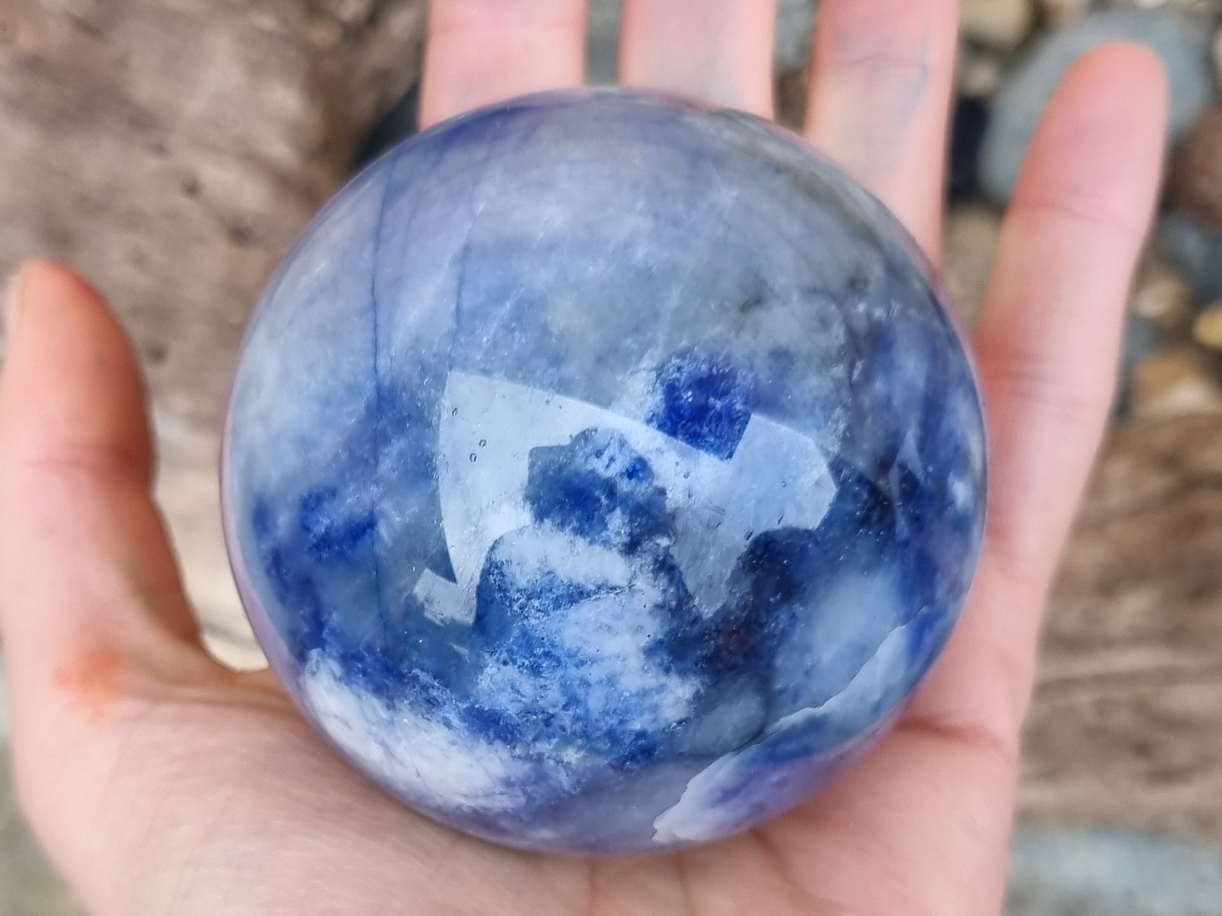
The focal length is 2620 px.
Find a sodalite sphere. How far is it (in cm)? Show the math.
Pixel: (605, 473)
Opposite edges: (352, 761), (857, 185)
Apparent size = sqrt((857 - 352)^2 + (761 - 185)^2) = 766 px
Real size: about 7.4 cm
Depth = focal length * real size / apparent size = 2620 * 7.4 / 766 = 25.3 cm
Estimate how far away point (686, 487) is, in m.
0.246
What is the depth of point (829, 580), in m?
0.252
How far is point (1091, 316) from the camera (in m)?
0.328
